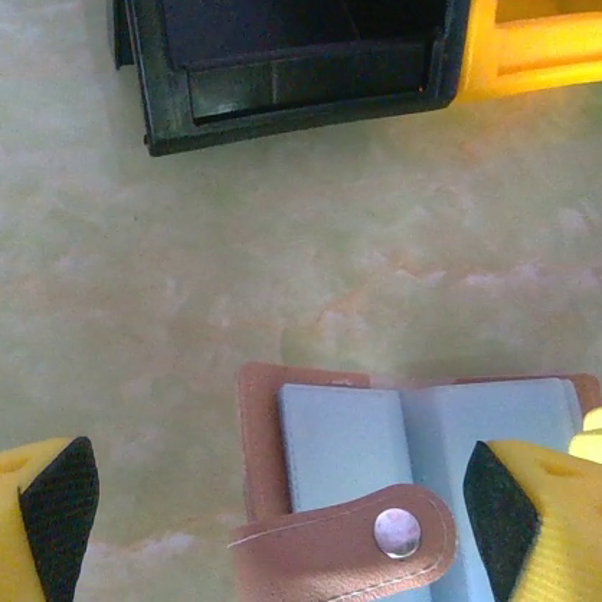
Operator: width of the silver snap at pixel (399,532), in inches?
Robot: Approximately 0.4 inches.
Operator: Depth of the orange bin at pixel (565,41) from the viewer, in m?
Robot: Close to 0.228 meters.
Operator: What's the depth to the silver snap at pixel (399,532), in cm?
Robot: The camera is 12.8 centimeters from the silver snap at pixel (399,532).
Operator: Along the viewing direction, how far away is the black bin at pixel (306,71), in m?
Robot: 0.193 meters, roughly.
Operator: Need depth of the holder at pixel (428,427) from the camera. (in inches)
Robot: I'd estimate 7.5 inches.
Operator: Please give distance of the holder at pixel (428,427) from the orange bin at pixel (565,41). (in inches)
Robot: The distance is about 6.4 inches.
